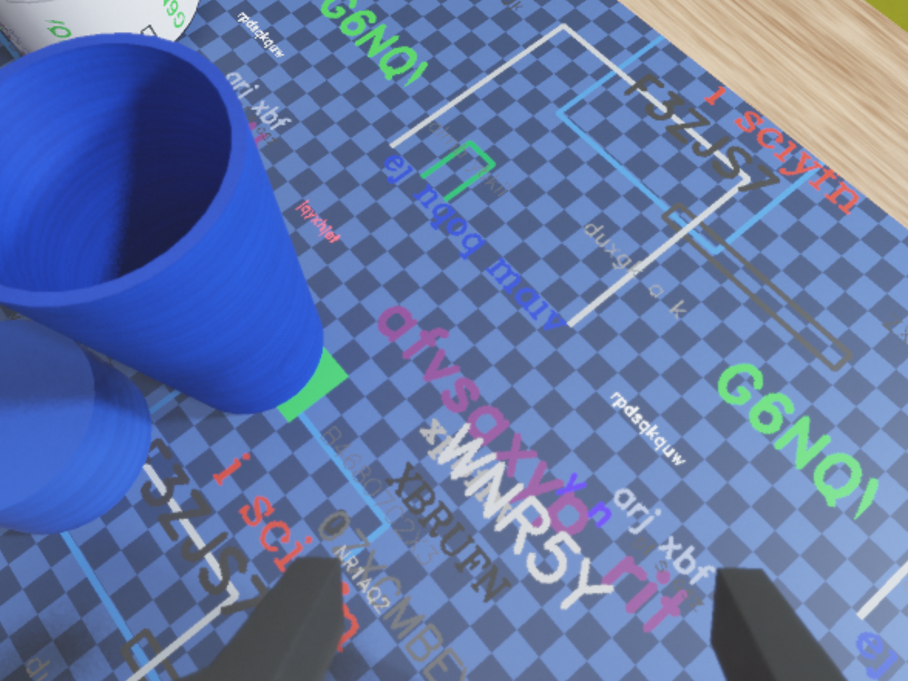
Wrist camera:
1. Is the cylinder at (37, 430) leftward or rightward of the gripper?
Left.
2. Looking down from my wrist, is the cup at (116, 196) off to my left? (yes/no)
Yes.
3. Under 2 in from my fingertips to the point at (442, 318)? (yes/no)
No.
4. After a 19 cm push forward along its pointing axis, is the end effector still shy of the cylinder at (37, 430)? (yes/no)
No.
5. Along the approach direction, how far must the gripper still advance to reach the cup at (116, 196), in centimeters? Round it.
9 cm.
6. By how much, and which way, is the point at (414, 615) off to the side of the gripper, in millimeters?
Left 31 mm.
